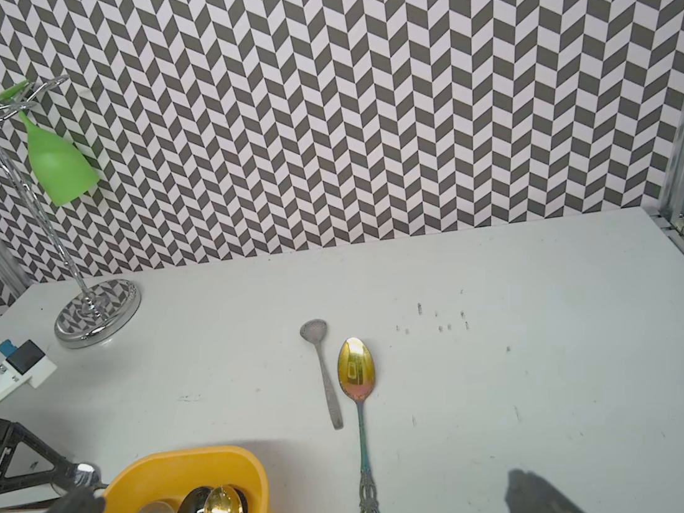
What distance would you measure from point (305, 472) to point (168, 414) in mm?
186

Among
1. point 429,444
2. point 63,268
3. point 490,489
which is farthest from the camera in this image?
point 63,268

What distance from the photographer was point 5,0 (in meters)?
0.519

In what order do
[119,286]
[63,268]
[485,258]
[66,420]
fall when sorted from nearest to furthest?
1. [66,420]
2. [485,258]
3. [119,286]
4. [63,268]

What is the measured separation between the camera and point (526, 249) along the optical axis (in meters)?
0.629

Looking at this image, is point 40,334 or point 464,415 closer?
point 464,415

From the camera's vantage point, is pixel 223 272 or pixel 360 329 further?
pixel 223 272

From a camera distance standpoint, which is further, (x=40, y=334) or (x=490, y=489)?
(x=40, y=334)

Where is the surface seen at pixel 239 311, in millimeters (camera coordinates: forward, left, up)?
(609, 154, -78)

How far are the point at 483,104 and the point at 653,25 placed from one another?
0.185m

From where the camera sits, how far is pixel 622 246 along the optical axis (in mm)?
607

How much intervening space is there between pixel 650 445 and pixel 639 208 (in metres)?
0.376

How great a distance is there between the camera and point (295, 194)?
67.5cm

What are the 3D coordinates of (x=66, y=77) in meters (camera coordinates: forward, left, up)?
(0.552, 0.401, 0.243)

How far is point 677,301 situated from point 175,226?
27.54 inches

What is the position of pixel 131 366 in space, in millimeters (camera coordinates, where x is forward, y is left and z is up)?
(546, 297, -146)

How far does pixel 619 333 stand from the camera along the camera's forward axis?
49.9 centimetres

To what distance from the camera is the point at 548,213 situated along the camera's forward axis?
0.679 m

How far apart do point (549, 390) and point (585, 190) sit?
32.4 centimetres

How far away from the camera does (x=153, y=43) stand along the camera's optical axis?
0.551 metres

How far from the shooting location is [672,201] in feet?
2.133

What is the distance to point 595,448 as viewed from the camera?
405 millimetres

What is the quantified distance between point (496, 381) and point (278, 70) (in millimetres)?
451
